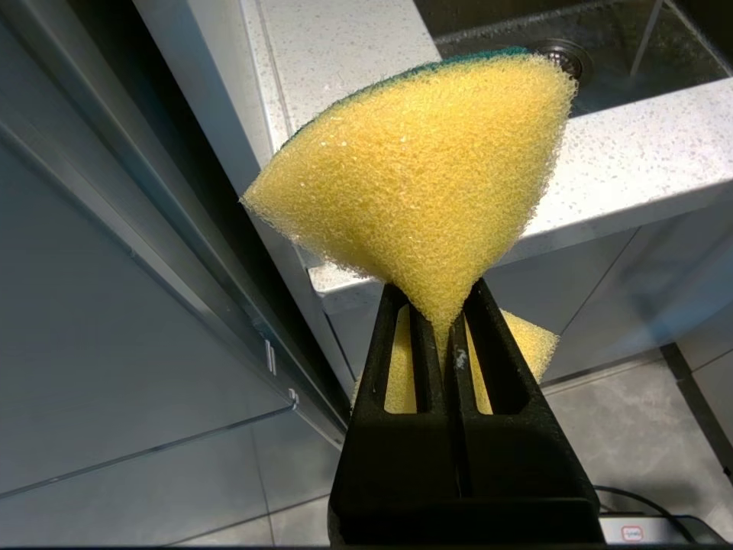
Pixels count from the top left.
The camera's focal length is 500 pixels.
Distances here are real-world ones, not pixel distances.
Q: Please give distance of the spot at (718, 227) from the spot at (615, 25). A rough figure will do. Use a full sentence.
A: The straight-line distance between the spot at (718, 227) and the spot at (615, 25) is 46 centimetres.
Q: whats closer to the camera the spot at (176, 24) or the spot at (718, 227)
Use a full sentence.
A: Of the spot at (176, 24) and the spot at (718, 227), the lower depth value goes to the spot at (176, 24).
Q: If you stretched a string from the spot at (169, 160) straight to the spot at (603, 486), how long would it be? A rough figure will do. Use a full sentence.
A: The Euclidean distance from the spot at (169, 160) to the spot at (603, 486) measures 96 centimetres.
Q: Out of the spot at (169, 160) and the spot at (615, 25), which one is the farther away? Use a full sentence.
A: As for the spot at (169, 160) and the spot at (615, 25), the farther away is the spot at (615, 25).
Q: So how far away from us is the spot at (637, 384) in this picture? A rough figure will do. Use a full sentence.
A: The camera depth at the spot at (637, 384) is 98 centimetres.
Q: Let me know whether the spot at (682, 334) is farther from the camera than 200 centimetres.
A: no
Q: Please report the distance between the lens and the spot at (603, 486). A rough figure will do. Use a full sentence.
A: The spot at (603, 486) sits 89 centimetres from the camera.
